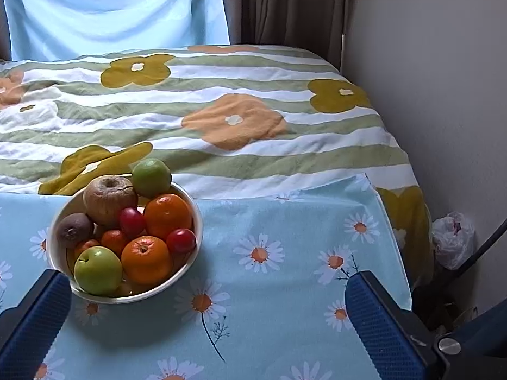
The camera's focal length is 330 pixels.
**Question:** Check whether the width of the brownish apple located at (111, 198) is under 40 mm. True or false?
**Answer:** False.

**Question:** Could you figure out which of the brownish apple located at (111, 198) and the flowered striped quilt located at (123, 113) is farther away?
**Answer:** The flowered striped quilt.

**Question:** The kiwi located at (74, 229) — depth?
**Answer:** 37.7 cm.

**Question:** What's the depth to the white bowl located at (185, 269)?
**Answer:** 36.0 cm.

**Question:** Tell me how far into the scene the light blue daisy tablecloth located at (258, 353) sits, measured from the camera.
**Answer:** 31.8 cm.

